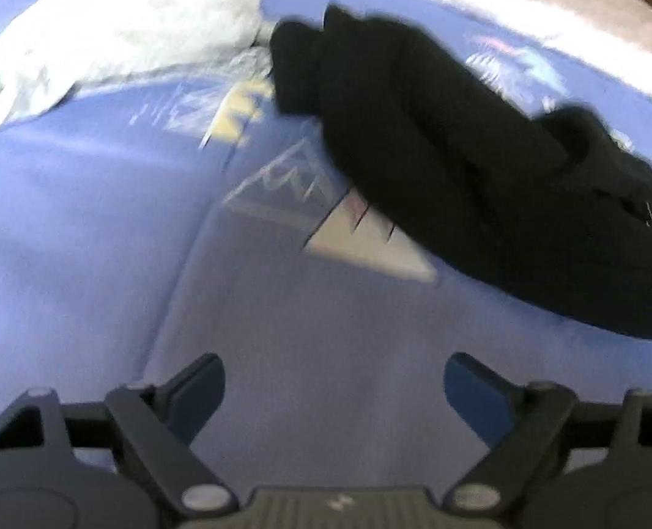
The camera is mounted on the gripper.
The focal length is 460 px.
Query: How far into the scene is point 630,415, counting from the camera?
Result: 7.5 centimetres
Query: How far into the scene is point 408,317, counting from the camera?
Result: 25.9 centimetres
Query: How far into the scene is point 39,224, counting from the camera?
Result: 23.3 centimetres
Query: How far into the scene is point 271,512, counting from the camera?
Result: 5.6 centimetres
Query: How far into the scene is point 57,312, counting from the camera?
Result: 20.5 centimetres
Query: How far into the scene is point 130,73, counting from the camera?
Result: 31.8 centimetres
